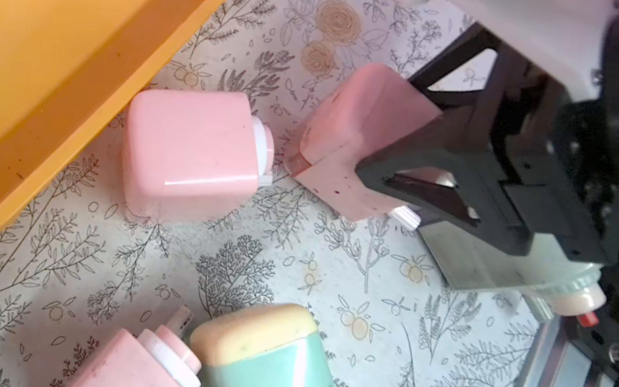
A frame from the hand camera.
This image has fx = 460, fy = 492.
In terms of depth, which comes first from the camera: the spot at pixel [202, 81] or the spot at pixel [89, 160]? spot at pixel [89, 160]
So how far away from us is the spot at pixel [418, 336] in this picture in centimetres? 33.2
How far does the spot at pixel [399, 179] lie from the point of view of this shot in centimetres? 25.6
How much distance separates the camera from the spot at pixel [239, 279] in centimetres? 28.6
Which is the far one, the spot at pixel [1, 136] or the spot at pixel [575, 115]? spot at pixel [1, 136]
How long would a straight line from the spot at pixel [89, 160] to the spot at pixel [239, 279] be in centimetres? 11.7
